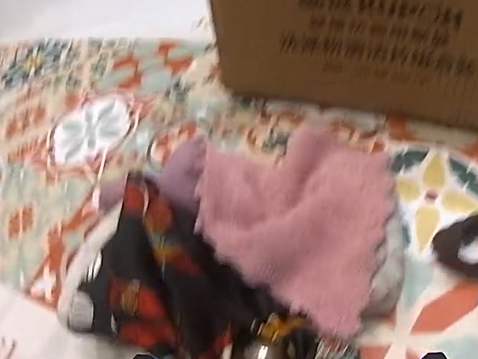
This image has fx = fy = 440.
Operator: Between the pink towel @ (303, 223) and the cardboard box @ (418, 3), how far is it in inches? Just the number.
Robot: 6.0
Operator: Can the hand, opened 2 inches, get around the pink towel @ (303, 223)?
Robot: no
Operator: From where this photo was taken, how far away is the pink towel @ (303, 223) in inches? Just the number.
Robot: 8.6
